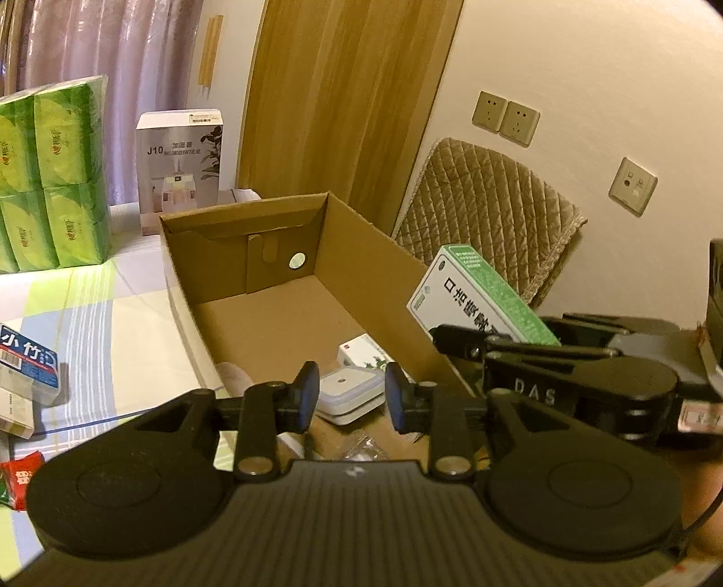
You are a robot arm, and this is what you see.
Tell me how far into the scene the cardboard box near <361, 253> sits, measured from the camera. A rough figure will do. Tell me briefly. Answer: About 39 cm from the camera.
Estimate the camera's range to the spot at pixel <607, 199>. A rough figure will do. Tell me briefly. Answer: 52 cm from the camera.
For the spot at pixel <522, 428> and the white case near <349, 391>, whose distance to the camera is larger? Tell me briefly. Answer: The white case near <349, 391> sits farther back.
Work out how far the spot at pixel <539, 421> is from the camera's viewpoint. A rough figure will do. Tell me briefly. Answer: Somewhere near 8 cm.
